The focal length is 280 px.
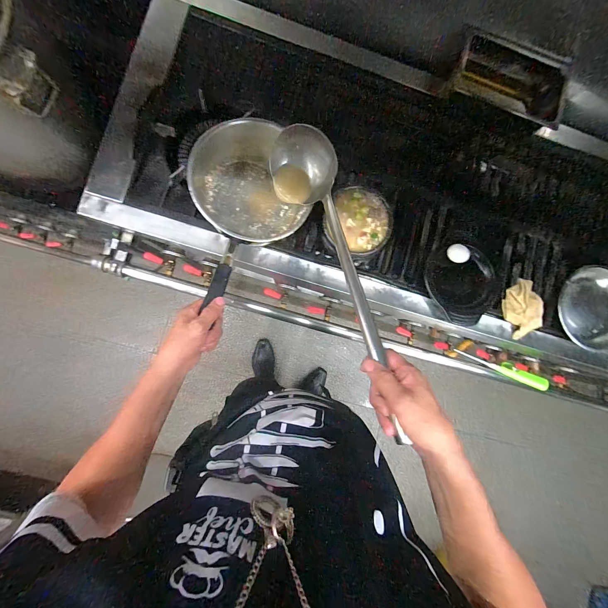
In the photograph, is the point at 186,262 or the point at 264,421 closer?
the point at 264,421

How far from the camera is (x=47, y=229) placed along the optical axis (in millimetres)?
996

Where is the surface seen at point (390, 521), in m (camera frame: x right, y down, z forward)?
(0.090, 0.225, 0.288)

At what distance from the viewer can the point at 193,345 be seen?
1.423 feet

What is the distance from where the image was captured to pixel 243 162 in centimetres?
61.0

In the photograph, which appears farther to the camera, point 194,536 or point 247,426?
point 247,426

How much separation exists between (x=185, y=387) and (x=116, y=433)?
3.259 ft

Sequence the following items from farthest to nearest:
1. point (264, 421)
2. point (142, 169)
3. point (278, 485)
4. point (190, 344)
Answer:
point (142, 169), point (190, 344), point (264, 421), point (278, 485)

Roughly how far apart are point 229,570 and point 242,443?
14.4cm

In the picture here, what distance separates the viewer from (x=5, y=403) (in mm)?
1261

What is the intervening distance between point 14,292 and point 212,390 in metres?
1.02

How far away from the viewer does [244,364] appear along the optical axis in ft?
4.51

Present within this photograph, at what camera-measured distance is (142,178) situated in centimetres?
62.8

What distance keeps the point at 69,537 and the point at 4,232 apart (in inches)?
52.57

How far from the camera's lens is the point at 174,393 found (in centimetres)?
43.4

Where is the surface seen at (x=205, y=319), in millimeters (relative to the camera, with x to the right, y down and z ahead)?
(-158, 25, 443)

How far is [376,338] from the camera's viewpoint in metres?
0.39

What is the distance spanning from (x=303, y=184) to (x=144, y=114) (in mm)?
407

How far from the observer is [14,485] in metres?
1.29

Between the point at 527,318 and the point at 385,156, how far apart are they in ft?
1.73

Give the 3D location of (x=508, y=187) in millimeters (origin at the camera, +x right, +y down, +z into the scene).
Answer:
(507, -289, 689)

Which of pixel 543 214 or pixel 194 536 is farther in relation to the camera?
pixel 543 214

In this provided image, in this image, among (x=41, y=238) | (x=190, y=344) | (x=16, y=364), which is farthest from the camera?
(x=16, y=364)
